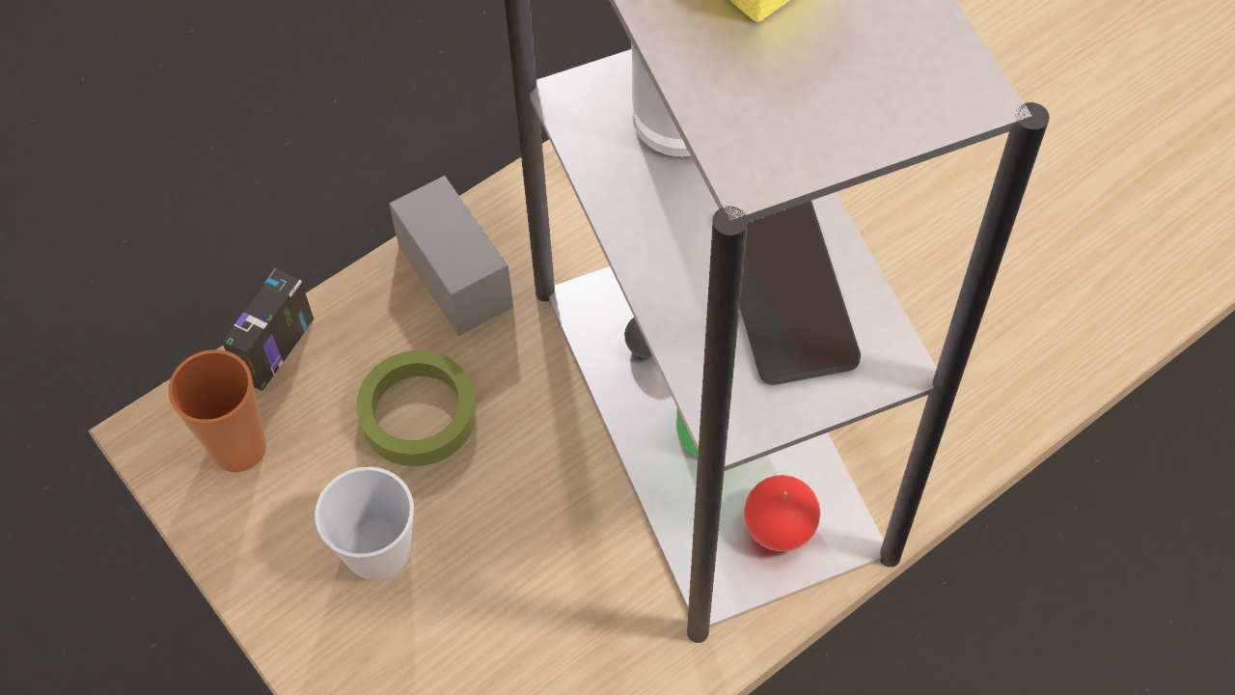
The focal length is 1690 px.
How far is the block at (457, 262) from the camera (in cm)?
151.0
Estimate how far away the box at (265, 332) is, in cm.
153.0
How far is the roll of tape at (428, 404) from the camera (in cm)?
145.7
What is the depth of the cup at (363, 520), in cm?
137.4
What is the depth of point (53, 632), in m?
2.042
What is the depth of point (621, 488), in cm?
144.7
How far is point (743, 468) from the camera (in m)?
1.447
